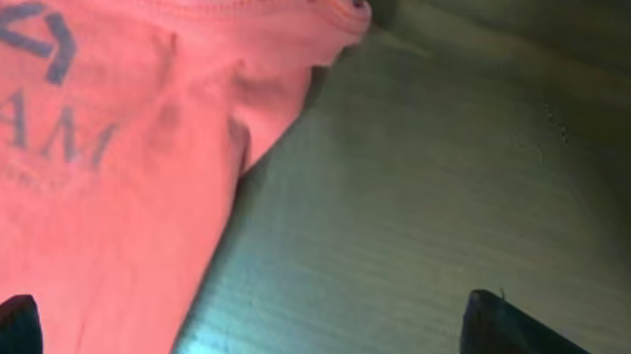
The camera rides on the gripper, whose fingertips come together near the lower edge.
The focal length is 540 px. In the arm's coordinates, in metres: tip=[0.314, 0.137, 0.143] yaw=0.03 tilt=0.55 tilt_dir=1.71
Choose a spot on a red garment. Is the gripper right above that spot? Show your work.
Red garment: pixel (71, 99)
Where the gripper would land: (271, 255)
Offset right in the image ≈ -0.087 m
Offset up in the image ≈ 0.069 m
Image right, in the arm's axes = (cos(yaw), sin(yaw)) = (cos(0.03), sin(0.03)) = (1.000, 0.030)
Image up, in the arm's axes = (-sin(yaw), cos(yaw)) = (-0.030, 1.000)
Move = offset right · image right + offset up · image up = -0.087 · (1.000, 0.030) + 0.069 · (-0.030, 1.000) = (-0.089, 0.066) m
New position = tip + move = (0.314, 0.137) + (-0.089, 0.066) = (0.225, 0.203) m
Distance to move = √((-0.089)² + 0.066²) = 0.111 m
Lined up (within 0.02 m)? 0.111 ≥ 0.02, so no
